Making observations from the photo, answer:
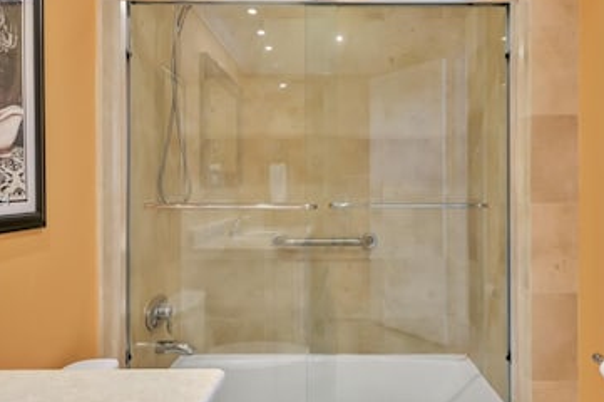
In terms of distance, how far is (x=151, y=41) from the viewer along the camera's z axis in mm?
2303

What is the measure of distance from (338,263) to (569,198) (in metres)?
1.12

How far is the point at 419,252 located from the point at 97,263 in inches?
56.4

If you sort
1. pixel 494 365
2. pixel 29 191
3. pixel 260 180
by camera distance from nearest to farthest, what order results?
pixel 29 191 < pixel 494 365 < pixel 260 180

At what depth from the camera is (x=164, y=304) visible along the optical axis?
2447 millimetres

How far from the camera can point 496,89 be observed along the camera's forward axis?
220cm

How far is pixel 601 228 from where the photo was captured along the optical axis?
1.67m

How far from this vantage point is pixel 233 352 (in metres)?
2.53

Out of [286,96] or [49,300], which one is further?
[286,96]

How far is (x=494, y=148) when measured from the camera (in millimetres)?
2231

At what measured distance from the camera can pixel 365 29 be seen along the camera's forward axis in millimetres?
2390

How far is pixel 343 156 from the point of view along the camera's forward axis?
255 centimetres

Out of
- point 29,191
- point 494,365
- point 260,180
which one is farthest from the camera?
point 260,180

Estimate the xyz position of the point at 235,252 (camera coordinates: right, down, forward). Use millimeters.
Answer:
(-309, 239, 2597)

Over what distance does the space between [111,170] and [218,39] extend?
783 mm

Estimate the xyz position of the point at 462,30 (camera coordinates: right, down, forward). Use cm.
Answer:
(70, -73, 233)

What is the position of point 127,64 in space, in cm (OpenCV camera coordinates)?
(-68, -53, 219)

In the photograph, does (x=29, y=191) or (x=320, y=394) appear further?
(x=320, y=394)

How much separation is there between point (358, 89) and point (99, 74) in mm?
1140

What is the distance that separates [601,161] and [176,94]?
176 centimetres

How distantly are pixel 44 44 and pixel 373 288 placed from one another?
174cm

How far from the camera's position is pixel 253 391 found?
227cm
